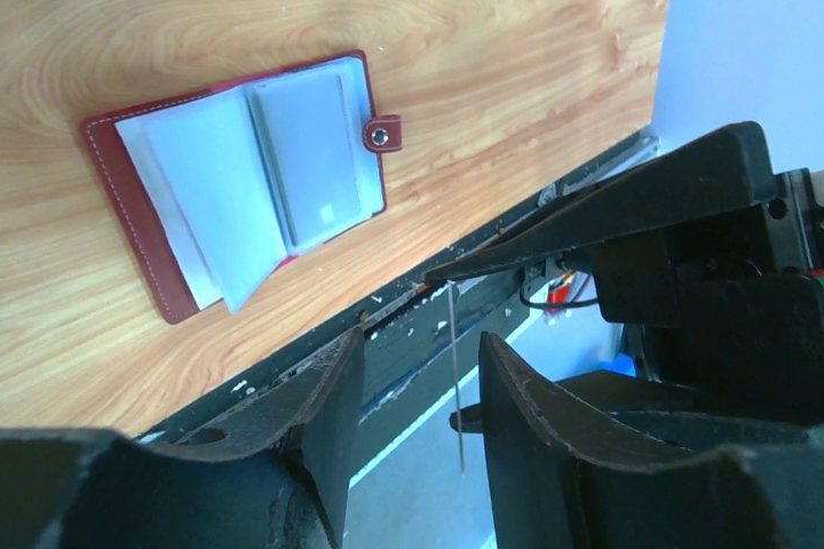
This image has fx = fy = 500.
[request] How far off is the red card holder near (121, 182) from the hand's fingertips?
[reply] ~0.155 m
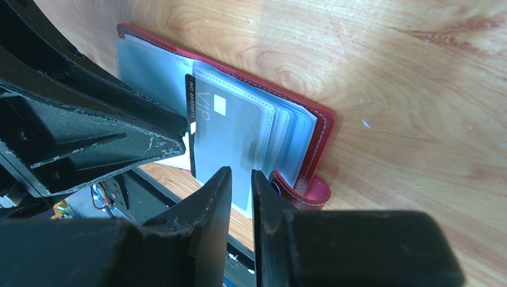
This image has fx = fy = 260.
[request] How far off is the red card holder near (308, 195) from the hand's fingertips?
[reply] ~0.040 m
